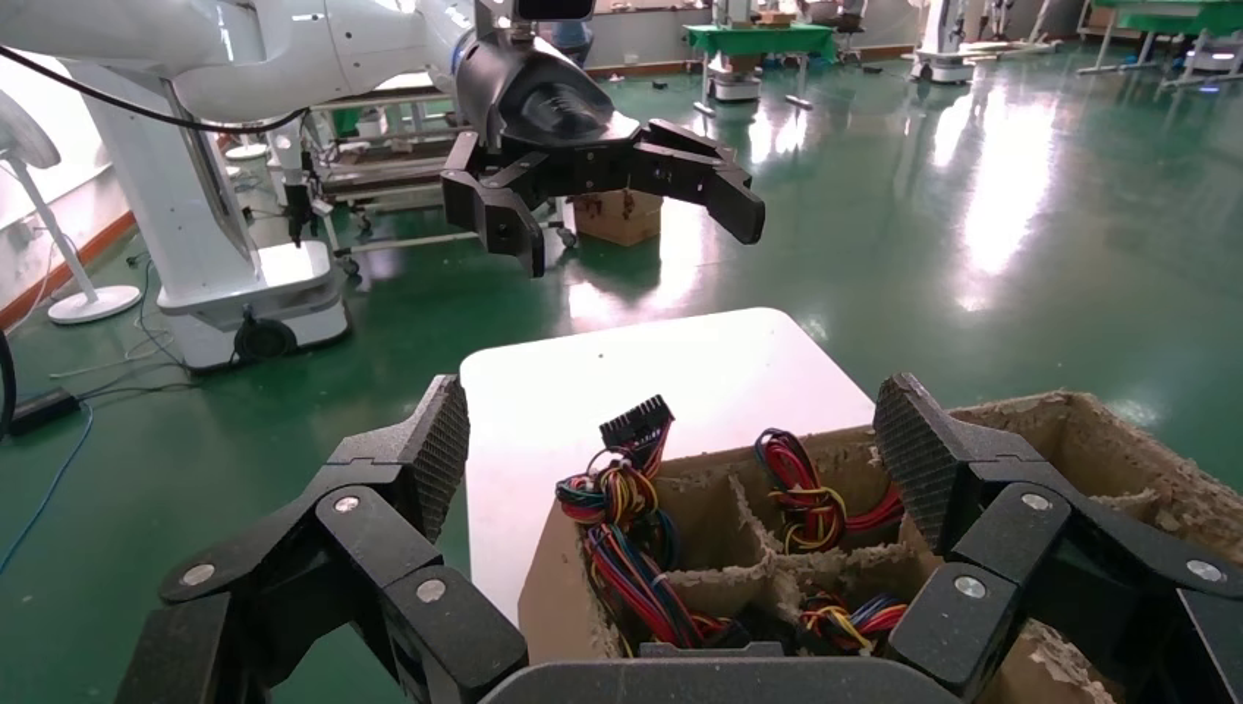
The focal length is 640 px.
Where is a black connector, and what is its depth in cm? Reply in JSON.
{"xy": [641, 424], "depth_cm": 44.5}
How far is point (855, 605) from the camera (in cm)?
38.8
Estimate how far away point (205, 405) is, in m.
2.119
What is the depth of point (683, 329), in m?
1.095
